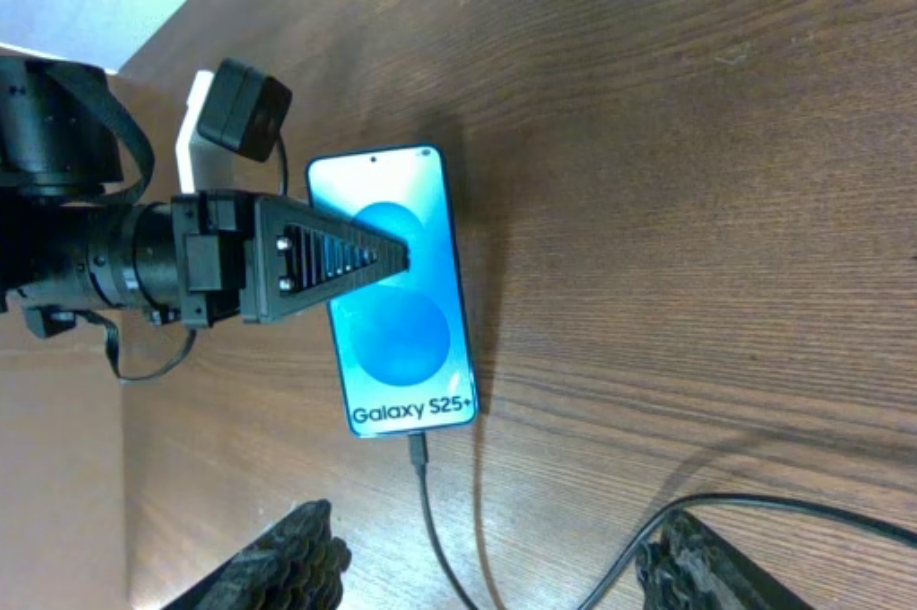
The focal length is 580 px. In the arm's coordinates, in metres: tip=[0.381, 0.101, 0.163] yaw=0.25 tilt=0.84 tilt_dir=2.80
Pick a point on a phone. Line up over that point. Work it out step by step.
Phone: at (383, 187)
Spot straight below the gripper: (808, 414)
Offset right in the image ~ -0.193 m
Offset up in the image ~ 0.105 m
Image right, in the arm's axes = (cos(yaw), sin(yaw)) = (cos(0.25), sin(0.25)) = (0.969, 0.247)
Image up, in the arm's axes = (-sin(yaw), cos(yaw)) = (-0.247, 0.969)
Move = offset right * image right + offset up * image up = -0.193 * (0.969, 0.247) + 0.105 * (-0.247, 0.969) = (-0.213, 0.054) m
Goal = tip + move = (0.381, 0.101) + (-0.213, 0.054) = (0.168, 0.155) m
Length of the move = sqrt((-0.213)**2 + 0.054**2) = 0.220 m
Lined up before the move (within 0.02 m)? 0.220 >= 0.02, so no
